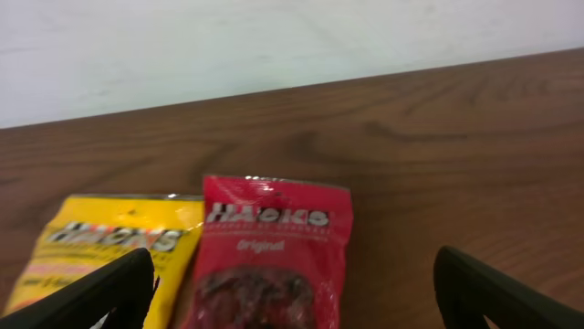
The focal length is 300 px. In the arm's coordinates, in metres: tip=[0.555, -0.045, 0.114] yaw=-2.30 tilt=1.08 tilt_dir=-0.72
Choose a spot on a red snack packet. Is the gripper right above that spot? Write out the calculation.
Red snack packet: pixel (270, 266)
Going straight down, the gripper lands at: (291, 321)
Gap right in the picture ≈ -0.013 m
Gap up in the picture ≈ 0.030 m
Picture right, in the arm's axes = (cos(yaw), sin(yaw)) = (cos(-2.30), sin(-2.30)) = (-0.666, -0.746)
Picture up, in the arm's axes = (-sin(yaw), cos(yaw)) = (0.746, -0.666)
Move = gap right × picture right + gap up × picture up = -0.013 × (-0.666, -0.746) + 0.030 × (0.746, -0.666) = (0.031, -0.010) m
Goal = tip + move = (0.555, -0.045) + (0.031, -0.010) = (0.586, -0.055) m
Distance to move = √(0.031² + (-0.010)²) = 0.033 m
Lined up (within 0.02 m)? 0.033 ≥ 0.02, so no
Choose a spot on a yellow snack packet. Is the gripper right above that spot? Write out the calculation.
Yellow snack packet: pixel (104, 225)
Going straight down, the gripper lands at: (291, 321)
Gap right in the picture ≈ -0.130 m
Gap up in the picture ≈ 0.058 m
Picture right, in the arm's axes = (cos(yaw), sin(yaw)) = (cos(-2.30), sin(-2.30)) = (-0.666, -0.746)
Picture up, in the arm's axes = (-sin(yaw), cos(yaw)) = (0.746, -0.666)
Move = gap right × picture right + gap up × picture up = -0.130 × (-0.666, -0.746) + 0.058 × (0.746, -0.666) = (0.130, 0.058) m
Goal = tip + move = (0.555, -0.045) + (0.130, 0.058) = (0.685, 0.013) m
Distance to move = √(0.130² + 0.058²) = 0.142 m
Lined up (within 0.02 m)? 0.142 ≥ 0.02, so no
